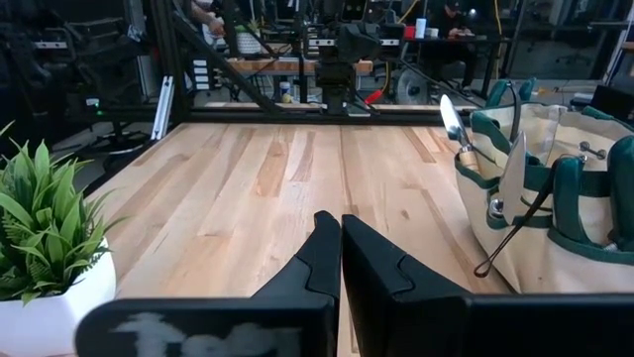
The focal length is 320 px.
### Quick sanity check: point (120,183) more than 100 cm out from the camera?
No

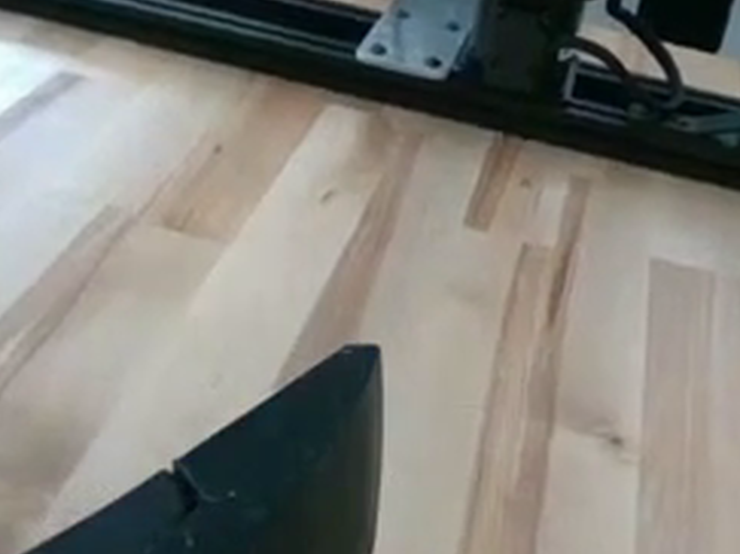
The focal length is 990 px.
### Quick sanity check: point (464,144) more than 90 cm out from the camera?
No

